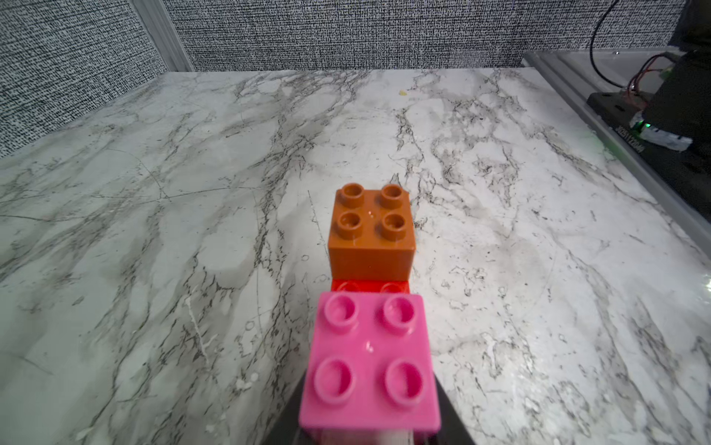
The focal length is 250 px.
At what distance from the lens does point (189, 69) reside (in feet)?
1.422

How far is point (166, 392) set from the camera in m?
0.120

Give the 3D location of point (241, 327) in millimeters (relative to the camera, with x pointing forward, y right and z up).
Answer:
(138, -68, -52)

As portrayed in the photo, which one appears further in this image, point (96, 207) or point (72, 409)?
point (96, 207)

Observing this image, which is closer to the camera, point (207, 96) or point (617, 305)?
point (617, 305)

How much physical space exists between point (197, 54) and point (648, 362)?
2.481 ft

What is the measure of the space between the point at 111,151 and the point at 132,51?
12.77 inches

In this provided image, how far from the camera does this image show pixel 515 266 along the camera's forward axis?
0.158 m

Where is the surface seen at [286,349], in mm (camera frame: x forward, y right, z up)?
(130, -40, -60)

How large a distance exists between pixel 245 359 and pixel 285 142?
0.200 meters

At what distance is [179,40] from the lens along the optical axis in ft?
1.683

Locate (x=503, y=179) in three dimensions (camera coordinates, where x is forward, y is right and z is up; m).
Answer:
(0.212, 0.119, 0.038)

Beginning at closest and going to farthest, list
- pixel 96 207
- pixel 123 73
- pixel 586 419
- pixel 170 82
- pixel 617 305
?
pixel 586 419
pixel 617 305
pixel 96 207
pixel 170 82
pixel 123 73

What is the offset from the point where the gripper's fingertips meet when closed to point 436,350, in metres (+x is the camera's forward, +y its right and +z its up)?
(0.032, 0.037, -0.008)

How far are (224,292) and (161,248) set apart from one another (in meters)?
0.067

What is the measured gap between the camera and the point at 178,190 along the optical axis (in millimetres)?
217

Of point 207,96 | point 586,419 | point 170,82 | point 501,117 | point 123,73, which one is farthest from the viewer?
point 123,73

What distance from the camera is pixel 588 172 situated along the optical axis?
216mm

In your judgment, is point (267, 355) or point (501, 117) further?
point (501, 117)

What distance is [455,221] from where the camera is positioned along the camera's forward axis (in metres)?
0.183

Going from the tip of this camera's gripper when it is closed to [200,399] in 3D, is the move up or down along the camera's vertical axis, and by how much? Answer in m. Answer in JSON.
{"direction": "down", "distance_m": 0.026}

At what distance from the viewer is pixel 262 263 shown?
16.5 cm

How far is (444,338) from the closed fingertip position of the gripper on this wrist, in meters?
0.055

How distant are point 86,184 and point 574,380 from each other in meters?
0.384

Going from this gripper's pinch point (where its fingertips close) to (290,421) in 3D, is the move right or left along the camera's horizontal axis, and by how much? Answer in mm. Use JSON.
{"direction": "left", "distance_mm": 19}

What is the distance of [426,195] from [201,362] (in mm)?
178

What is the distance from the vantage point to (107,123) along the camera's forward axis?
30.3 centimetres
